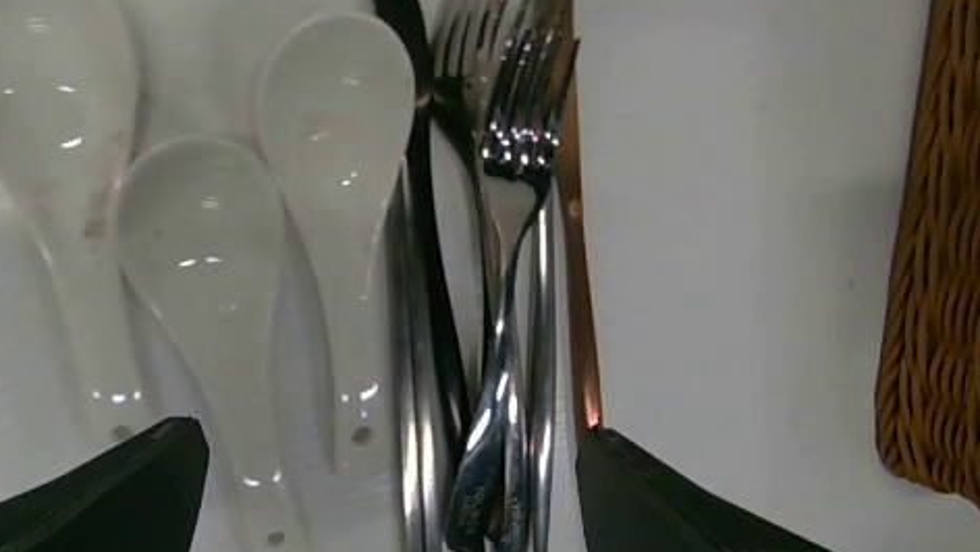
<question>State the distance between the gripper fingertips and the silver fork near (530, 92). No need to be exact. Reply in plain English.</question>
<answer>I'd put it at 14 cm.</answer>
<question>So how far away from us is the wicker tray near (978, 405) in this picture? No need to be exact. Reply in plain English.</question>
<answer>Approximately 30 cm.</answer>
<question>How big is the sideways gap from the hand to the wicker tray, and which way? No need to be exact. Reply in plain English.</question>
<answer>22 cm right, roughly.</answer>
